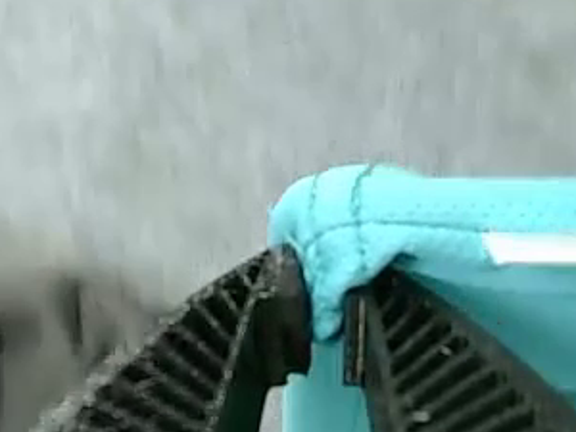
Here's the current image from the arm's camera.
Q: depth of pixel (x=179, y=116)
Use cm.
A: 31.4
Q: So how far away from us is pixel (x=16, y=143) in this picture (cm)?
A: 32.0
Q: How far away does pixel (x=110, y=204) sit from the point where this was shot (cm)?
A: 30.2
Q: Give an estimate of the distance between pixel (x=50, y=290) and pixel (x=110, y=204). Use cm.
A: 3.4
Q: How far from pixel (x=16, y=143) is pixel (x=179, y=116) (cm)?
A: 5.9
